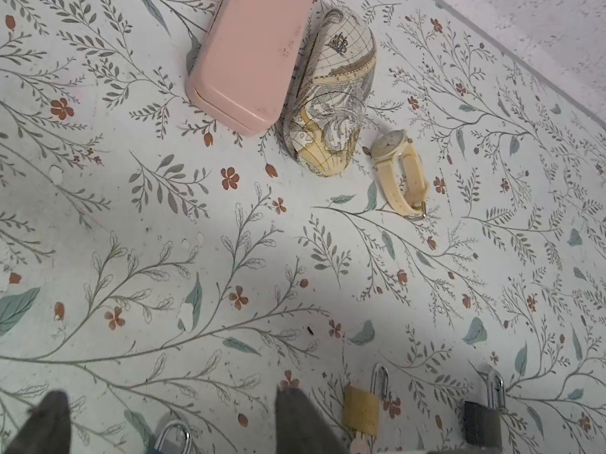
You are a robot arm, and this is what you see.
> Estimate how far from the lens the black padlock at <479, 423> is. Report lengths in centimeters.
40.9 cm, roughly.
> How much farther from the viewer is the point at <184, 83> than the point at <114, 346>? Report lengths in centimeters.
6.4 cm behind.
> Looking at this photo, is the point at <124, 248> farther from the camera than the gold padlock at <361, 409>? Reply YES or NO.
NO
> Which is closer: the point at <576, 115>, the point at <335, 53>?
The nearer one is the point at <335, 53>.
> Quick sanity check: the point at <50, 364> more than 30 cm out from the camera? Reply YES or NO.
NO
